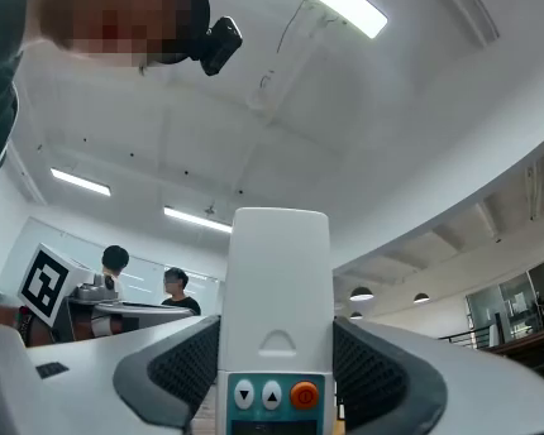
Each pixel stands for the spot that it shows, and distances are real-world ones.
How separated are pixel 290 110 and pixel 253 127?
595 mm

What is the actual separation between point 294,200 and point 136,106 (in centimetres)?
332.5

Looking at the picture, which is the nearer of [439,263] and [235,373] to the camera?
[235,373]

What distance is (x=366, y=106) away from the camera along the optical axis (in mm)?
2276

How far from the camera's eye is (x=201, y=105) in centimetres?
244.8

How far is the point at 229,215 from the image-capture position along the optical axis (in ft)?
13.96

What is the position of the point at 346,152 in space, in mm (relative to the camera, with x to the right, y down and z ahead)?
(1217, -1086, 2959)

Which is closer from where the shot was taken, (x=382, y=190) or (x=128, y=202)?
(x=382, y=190)

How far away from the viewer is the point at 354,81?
2021 millimetres

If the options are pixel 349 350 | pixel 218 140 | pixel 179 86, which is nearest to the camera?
pixel 349 350

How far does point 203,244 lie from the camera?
426.9cm

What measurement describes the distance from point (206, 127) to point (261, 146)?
35.48 inches

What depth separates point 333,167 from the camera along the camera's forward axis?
10.632 ft

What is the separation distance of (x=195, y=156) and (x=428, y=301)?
321.33 inches

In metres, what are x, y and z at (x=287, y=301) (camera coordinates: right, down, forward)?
(0.008, 0.041, 0.088)

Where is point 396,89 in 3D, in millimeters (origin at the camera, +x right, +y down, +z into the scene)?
(1606, -1696, 1962)

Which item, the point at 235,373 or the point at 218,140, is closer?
the point at 235,373

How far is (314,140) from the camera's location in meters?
2.85

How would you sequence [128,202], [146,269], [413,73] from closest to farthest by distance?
[413,73] < [146,269] < [128,202]

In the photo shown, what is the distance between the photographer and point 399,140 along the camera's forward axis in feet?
6.88

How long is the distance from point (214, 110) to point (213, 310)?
3.63m

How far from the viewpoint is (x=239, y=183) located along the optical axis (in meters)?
3.70

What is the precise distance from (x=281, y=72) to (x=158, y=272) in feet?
13.35
